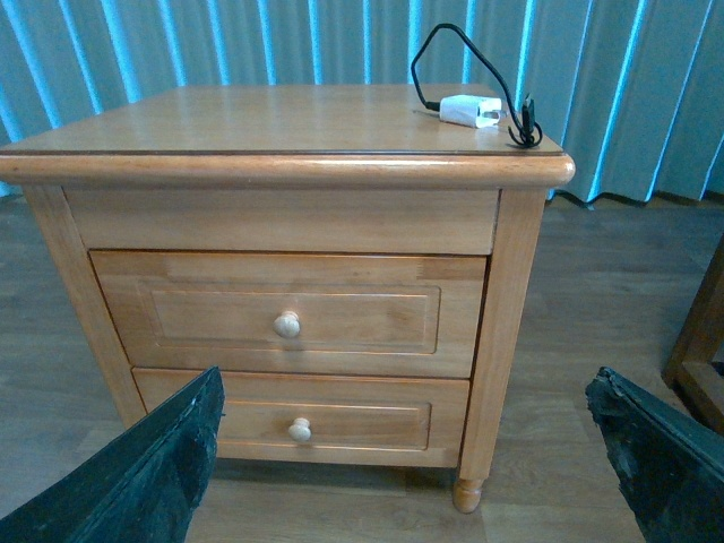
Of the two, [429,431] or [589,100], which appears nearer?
[429,431]

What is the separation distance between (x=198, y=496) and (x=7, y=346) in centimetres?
110.0

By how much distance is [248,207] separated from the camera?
383 millimetres

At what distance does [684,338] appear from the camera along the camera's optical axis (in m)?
0.757

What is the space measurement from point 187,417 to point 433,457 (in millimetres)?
514

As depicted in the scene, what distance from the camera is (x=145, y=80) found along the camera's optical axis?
1.346 m

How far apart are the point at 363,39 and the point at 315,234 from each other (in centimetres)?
113.5

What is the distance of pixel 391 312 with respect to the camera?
43.2 centimetres

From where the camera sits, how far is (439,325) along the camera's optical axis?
43.6 centimetres

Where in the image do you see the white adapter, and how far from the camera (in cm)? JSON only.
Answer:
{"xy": [472, 110], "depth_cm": 40.8}

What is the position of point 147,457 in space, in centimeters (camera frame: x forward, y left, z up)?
(7.0, 3.4, -2.8)

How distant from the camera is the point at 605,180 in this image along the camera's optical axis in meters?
1.509

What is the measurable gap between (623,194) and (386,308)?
4.643 ft

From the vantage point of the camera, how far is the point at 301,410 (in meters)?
0.512

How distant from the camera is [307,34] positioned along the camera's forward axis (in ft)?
4.282

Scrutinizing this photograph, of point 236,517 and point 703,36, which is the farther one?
point 703,36

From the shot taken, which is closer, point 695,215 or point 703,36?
point 703,36

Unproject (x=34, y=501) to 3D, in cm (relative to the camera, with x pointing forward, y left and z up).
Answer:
(6.1, 4.5, -3.1)
